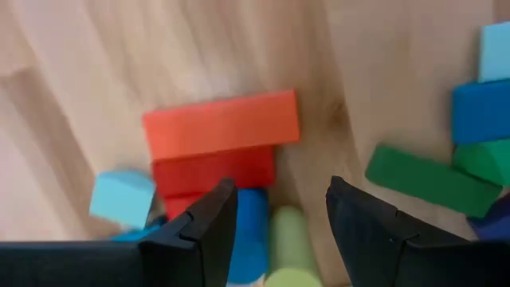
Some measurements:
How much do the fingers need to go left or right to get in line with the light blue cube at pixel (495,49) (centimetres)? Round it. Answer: Estimate: 11 centimetres to the right.
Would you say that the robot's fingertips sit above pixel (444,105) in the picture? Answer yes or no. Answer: No.
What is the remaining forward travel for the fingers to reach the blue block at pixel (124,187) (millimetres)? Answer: Roughly 43 millimetres.
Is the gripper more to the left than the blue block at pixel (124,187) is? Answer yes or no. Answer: no
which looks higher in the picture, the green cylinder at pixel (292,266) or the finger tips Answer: The finger tips are higher in the picture.
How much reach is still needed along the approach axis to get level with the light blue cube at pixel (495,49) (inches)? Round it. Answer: The light blue cube at pixel (495,49): 2 inches.
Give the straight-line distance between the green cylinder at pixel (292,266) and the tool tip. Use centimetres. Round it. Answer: My estimate: 4 centimetres.
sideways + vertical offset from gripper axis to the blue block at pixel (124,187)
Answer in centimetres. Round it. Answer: The gripper should go 9 centimetres to the left and 2 centimetres down.
